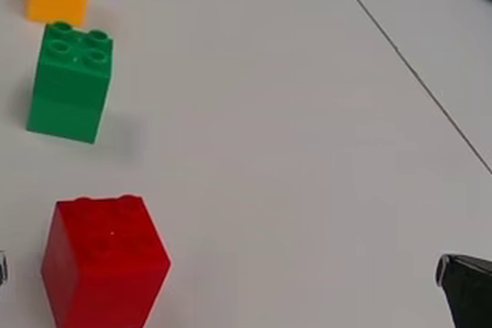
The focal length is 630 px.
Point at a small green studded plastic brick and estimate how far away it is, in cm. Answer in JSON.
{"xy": [75, 59], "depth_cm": 25.6}
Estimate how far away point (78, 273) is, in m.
0.186
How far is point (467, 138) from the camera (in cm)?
38.8
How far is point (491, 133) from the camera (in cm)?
40.1
